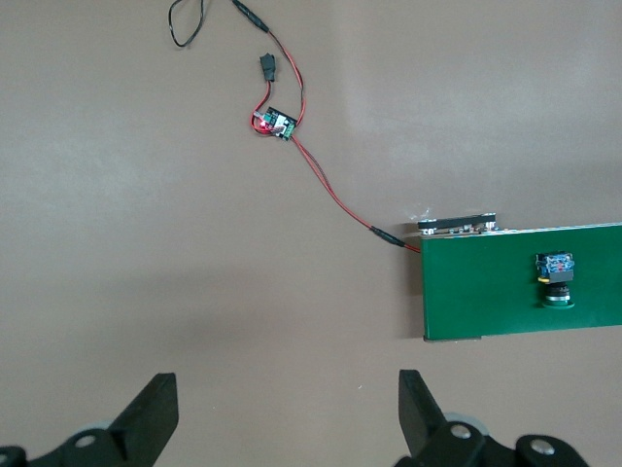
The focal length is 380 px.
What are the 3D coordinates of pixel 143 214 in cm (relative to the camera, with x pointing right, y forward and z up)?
(-27.4, 60.2, 3.7)

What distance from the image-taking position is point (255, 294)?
2.015 feet

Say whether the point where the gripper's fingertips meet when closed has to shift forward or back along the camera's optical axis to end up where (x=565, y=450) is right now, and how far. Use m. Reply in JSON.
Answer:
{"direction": "back", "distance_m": 0.071}

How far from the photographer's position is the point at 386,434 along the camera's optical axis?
0.64 meters

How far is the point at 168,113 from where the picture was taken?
0.58 m

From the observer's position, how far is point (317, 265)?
0.61m

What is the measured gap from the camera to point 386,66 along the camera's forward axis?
1.873ft

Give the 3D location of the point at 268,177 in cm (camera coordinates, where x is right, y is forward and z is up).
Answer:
(-7.1, 59.3, 9.5)

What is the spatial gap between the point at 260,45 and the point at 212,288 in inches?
15.25

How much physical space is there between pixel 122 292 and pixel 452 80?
623 millimetres

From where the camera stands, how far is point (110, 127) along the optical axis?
587 mm

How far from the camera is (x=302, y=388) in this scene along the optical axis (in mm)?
631

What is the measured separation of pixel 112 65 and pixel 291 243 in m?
0.39

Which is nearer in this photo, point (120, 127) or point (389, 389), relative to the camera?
point (120, 127)

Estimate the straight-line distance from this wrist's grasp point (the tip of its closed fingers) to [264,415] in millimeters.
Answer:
537

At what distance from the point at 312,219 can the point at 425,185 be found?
0.607 ft

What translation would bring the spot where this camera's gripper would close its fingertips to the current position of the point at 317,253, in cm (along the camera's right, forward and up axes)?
(1.6, 44.1, 3.7)

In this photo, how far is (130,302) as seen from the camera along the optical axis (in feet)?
2.03

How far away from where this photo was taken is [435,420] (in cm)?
11.4

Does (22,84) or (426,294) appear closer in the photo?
(426,294)

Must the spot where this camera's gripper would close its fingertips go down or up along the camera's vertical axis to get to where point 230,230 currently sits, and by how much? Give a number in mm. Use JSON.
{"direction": "up", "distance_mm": 74}

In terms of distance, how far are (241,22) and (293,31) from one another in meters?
0.08

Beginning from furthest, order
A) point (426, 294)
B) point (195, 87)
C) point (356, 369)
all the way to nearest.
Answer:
point (356, 369) → point (195, 87) → point (426, 294)

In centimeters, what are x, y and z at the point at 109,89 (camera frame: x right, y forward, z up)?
(-31.8, 58.0, 23.0)

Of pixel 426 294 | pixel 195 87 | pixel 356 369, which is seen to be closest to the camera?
pixel 426 294

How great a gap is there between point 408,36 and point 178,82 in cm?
35.8
